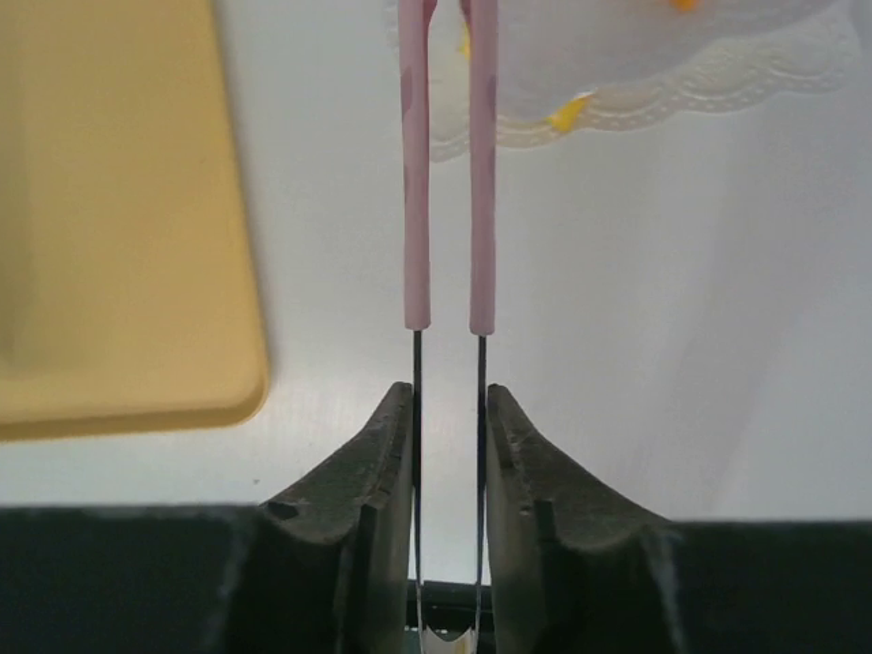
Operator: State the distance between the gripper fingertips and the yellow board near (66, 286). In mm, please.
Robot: 308
